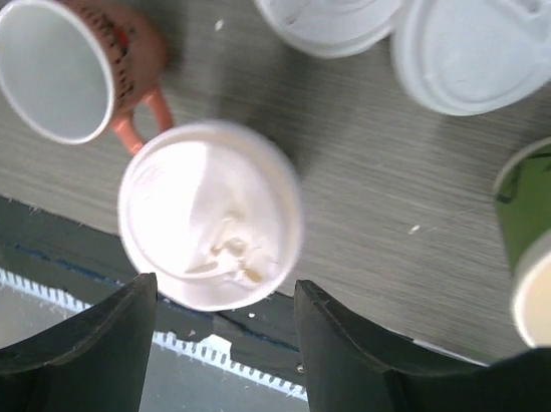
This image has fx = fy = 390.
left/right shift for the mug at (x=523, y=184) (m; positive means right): +0.150
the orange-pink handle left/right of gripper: left
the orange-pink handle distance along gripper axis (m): 0.104
